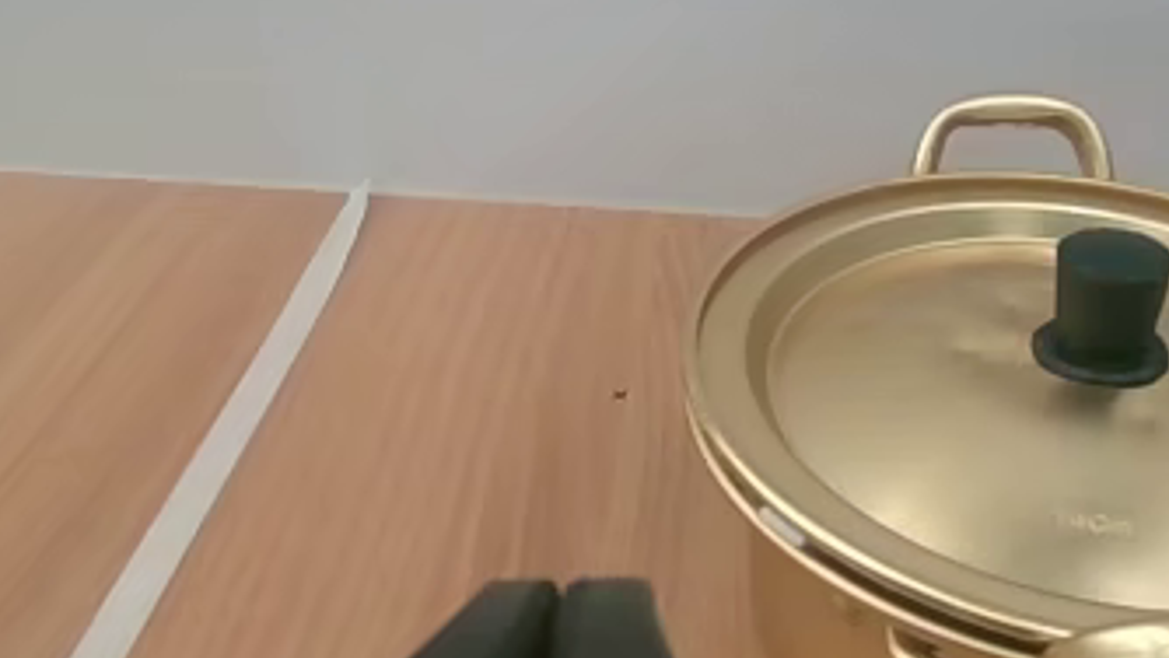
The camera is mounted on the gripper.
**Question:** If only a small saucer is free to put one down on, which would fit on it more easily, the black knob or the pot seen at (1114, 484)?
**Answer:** the black knob

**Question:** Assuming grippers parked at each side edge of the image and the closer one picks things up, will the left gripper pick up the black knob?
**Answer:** no

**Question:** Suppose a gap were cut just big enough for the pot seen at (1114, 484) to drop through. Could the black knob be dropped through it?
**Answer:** yes

